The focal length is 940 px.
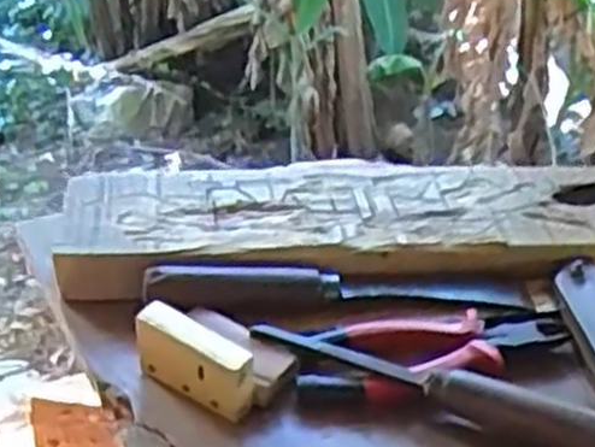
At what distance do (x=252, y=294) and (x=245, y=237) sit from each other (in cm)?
5.1

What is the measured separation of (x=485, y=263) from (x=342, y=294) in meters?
0.108

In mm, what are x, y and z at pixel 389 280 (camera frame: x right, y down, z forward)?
(65, 40, 660)

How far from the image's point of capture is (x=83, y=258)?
64.8 centimetres

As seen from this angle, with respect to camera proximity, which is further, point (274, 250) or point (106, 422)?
point (106, 422)

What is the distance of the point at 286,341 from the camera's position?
23.68 inches

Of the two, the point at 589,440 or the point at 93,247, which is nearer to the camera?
the point at 589,440

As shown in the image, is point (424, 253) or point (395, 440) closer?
point (395, 440)

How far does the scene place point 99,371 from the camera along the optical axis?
0.599 metres

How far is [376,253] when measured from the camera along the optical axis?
66.3 centimetres

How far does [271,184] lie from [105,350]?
187 millimetres

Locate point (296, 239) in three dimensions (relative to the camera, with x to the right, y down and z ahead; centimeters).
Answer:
(0.0, 1.1, 67.4)

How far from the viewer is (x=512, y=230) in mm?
681

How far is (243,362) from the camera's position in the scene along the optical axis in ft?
1.803

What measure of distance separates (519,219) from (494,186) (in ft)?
0.155

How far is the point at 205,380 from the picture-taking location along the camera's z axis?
0.566 metres

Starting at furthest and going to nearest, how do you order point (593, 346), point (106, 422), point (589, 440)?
point (106, 422), point (593, 346), point (589, 440)

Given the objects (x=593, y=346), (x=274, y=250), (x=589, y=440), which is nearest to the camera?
(x=589, y=440)

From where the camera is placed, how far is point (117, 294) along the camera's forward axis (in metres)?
0.657

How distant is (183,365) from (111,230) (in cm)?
14.8

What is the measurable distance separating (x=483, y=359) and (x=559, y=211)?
169mm

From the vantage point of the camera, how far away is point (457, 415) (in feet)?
1.843

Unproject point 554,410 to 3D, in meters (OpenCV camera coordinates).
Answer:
(0.150, 0.109, 0.540)
